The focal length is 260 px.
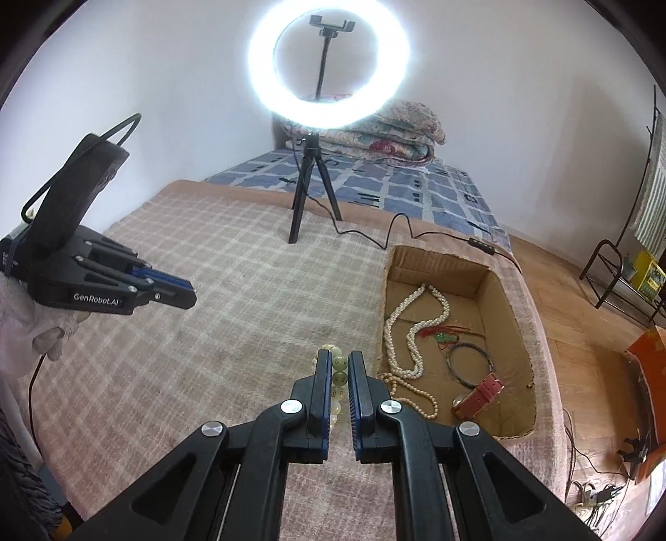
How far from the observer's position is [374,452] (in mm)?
68

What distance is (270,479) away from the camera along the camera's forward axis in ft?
0.166

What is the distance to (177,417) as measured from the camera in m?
0.200

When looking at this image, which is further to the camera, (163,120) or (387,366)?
(163,120)

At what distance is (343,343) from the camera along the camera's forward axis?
293 millimetres

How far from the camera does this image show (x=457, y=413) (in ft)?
0.690

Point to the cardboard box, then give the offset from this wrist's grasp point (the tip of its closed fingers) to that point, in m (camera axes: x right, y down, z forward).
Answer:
(506,310), offset (0.224, -0.009, 0.154)

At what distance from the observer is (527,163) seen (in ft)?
3.688

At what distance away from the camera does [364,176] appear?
856mm

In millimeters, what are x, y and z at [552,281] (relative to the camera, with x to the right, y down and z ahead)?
(1246, -44, 1082)

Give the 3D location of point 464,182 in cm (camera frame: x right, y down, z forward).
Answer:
(63.9, -53.2, 107.5)

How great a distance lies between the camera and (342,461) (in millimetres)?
194

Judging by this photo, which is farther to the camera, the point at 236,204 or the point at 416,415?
the point at 236,204

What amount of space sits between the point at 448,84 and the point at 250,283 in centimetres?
156.3

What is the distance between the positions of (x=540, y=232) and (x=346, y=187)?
1.540 m

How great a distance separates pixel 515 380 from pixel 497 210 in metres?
1.598

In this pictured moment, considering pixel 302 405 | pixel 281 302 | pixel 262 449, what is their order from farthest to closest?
pixel 281 302 > pixel 302 405 > pixel 262 449

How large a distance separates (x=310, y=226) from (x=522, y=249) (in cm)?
150.1
